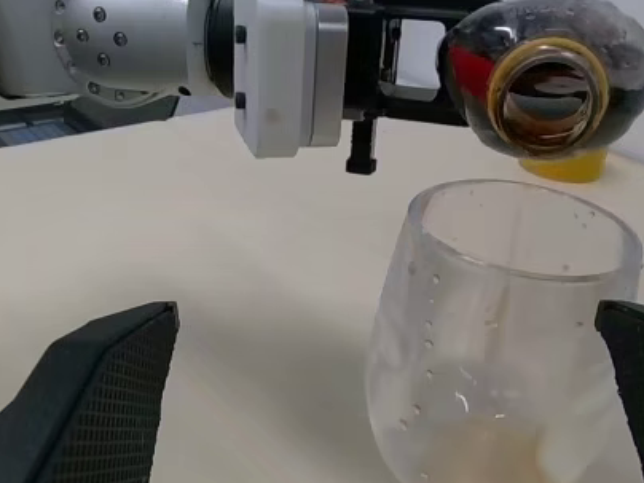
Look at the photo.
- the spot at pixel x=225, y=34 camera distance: 243 millimeters.
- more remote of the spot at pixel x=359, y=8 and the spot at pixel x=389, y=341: The spot at pixel x=359, y=8.
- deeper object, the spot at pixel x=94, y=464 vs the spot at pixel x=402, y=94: The spot at pixel x=402, y=94.
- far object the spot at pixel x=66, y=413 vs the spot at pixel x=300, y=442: The spot at pixel x=300, y=442.
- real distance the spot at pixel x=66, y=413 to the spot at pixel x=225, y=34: 203 millimeters.
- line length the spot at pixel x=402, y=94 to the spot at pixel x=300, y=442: 194 millimeters.
